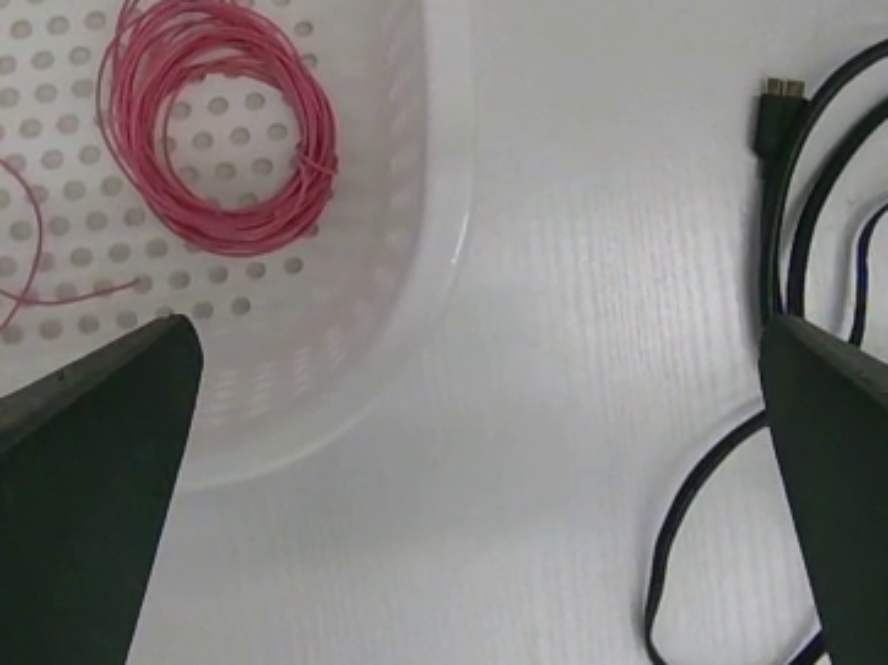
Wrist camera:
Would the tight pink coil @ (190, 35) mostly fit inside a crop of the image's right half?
no
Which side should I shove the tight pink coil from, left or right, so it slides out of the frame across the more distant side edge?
left
